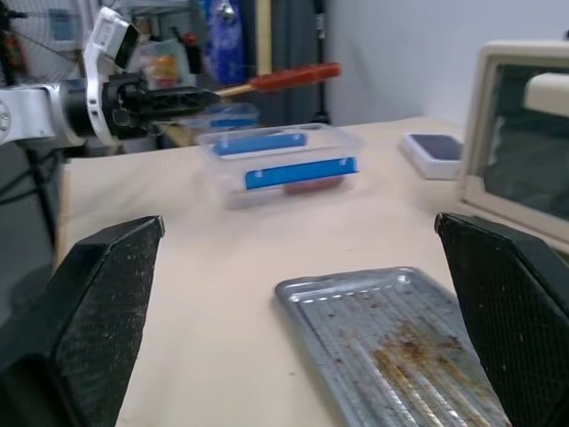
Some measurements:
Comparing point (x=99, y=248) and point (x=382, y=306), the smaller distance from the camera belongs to point (x=99, y=248).
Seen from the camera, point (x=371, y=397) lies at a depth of two hundred thirty-eight millimetres.
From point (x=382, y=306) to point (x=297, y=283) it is sixty-eight millimetres.
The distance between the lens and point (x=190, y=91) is three hundred ninety-seven millimetres.
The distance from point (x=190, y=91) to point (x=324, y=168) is one hundred eighty-five millimetres.
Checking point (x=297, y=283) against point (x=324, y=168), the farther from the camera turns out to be point (x=324, y=168).
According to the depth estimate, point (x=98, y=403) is sixty-six millimetres from the camera.
